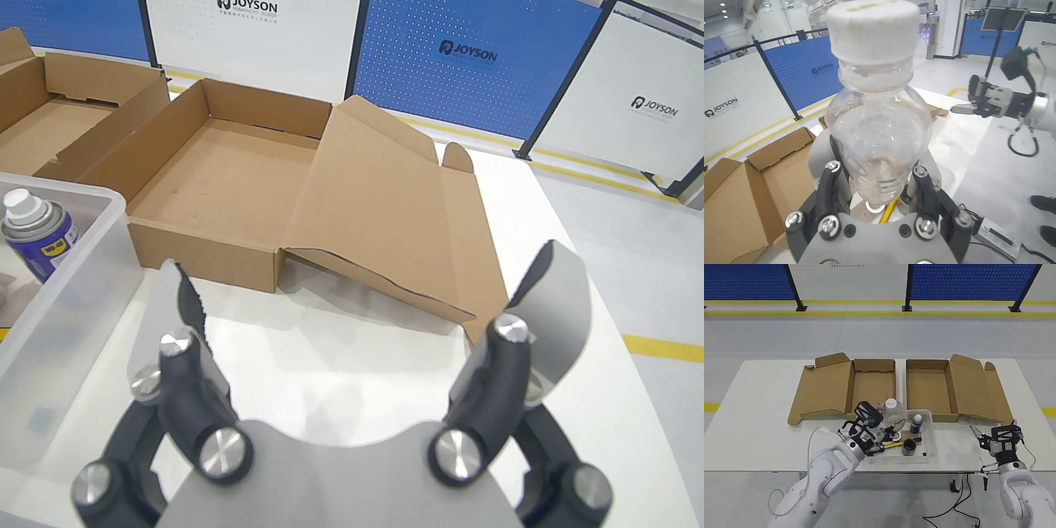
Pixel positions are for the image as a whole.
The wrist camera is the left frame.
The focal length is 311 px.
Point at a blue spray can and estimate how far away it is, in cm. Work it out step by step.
Location: (38, 235)
Edges: (14, 251), (55, 202)
Apparent size = sqrt((55 - 14)**2 + (251 - 202)**2) = 64 px
True size ~ 4.5 cm
Depth = focal length * true size / apparent size = 311 * 4.5 / 64 = 21.9 cm
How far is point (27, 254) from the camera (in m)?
0.212
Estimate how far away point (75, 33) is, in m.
2.094
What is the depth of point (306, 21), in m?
1.940
